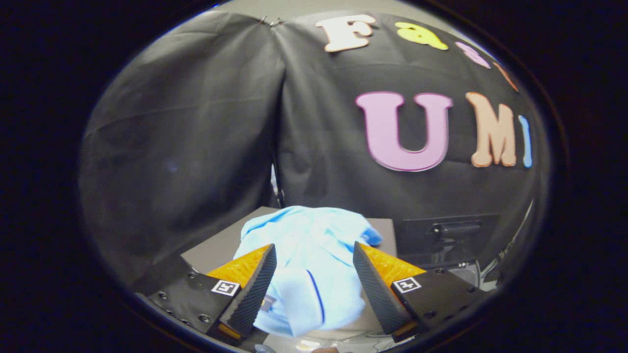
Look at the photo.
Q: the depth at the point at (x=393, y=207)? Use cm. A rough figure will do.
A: 53 cm
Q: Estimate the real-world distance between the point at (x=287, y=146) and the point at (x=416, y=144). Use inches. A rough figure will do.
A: 18 in
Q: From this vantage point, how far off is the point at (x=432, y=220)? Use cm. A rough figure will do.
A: 31 cm
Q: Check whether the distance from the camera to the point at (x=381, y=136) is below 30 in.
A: yes
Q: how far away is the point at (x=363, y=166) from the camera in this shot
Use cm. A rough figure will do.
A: 53 cm
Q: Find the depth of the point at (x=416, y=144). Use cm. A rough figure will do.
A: 43 cm
